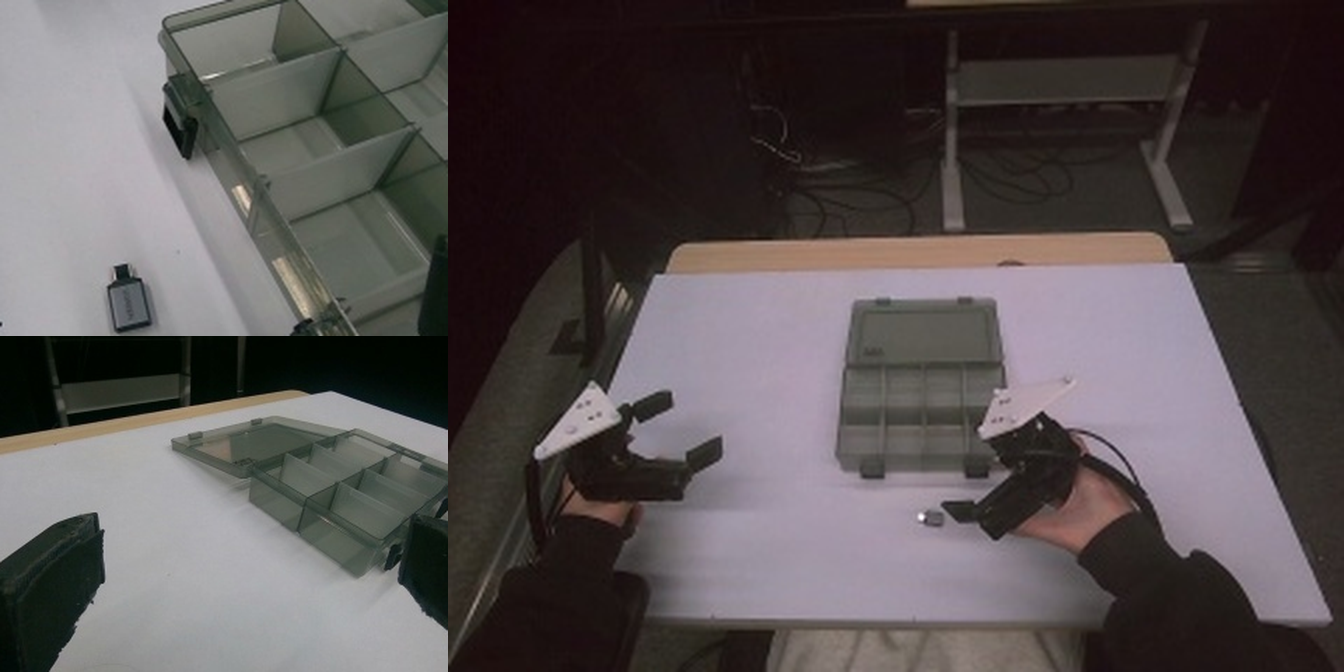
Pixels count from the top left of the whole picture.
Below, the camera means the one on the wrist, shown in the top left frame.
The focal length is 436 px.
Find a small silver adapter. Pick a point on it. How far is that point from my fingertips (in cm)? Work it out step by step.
Where the fingertips would meet: at (197, 245), depth ≈ 11.2 cm
Small silver adapter: at (128, 303), depth ≈ 16.8 cm
Forward = object depth - fingertip depth = 16.8 - 11.2 = 5.6 cm
Right of the fingertips ≈ -2.2 cm
Down from the fingertips ≈ 2.7 cm
Straight-line distance = √(forward² + right² + down²) = √(5.6² + (-2.2)² + 2.7²) = 6.6 cm
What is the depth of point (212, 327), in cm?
16.9
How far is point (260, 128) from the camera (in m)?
0.208
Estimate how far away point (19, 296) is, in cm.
17.9
